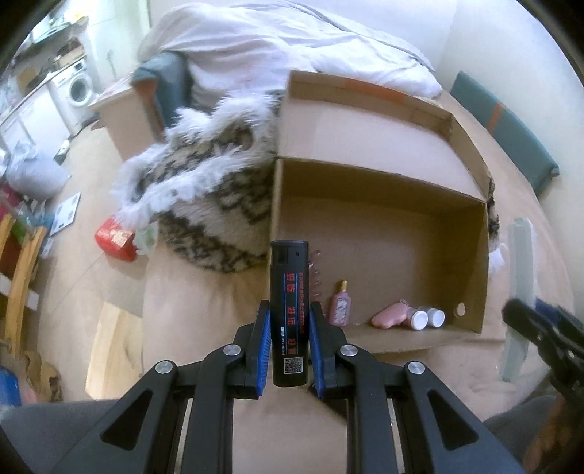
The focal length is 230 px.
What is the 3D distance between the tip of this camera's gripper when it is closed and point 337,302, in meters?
0.17

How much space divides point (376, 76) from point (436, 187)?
2.651 ft

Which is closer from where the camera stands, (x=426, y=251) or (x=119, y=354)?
(x=426, y=251)

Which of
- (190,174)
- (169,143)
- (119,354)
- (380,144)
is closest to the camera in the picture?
(380,144)

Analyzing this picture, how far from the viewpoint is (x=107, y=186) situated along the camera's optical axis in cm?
96.8

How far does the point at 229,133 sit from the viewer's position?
264 millimetres

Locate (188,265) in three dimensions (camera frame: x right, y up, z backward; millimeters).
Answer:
(-148, -25, -306)

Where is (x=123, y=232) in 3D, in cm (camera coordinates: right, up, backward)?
(-67.5, 6.2, -72.7)

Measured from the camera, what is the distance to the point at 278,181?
0.671 feet

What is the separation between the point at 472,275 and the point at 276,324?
29.5cm

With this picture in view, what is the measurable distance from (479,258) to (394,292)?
13.9 cm

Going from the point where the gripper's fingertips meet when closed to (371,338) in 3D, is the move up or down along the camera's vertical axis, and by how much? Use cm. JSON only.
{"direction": "down", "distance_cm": 7.0}

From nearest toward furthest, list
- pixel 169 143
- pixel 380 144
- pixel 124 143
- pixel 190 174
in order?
pixel 380 144 < pixel 190 174 < pixel 169 143 < pixel 124 143

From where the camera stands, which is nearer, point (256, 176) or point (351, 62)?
point (256, 176)

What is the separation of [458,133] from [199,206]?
0.42 metres

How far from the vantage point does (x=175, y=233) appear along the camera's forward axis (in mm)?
283

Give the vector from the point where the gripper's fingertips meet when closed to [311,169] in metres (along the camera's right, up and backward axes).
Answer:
(0.023, 0.116, -0.092)

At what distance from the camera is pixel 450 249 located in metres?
0.29

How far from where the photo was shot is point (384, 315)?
11.01 inches

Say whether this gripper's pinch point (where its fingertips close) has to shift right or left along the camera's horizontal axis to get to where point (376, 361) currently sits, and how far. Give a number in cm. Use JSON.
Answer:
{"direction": "right", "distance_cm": 3.2}

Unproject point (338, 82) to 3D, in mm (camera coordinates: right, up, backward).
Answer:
(75, 253, -268)

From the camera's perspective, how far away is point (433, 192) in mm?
226

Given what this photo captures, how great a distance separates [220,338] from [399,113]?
436mm

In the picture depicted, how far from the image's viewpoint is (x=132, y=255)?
750mm

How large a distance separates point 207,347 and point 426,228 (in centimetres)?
36.6

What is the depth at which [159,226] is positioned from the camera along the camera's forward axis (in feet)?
0.97
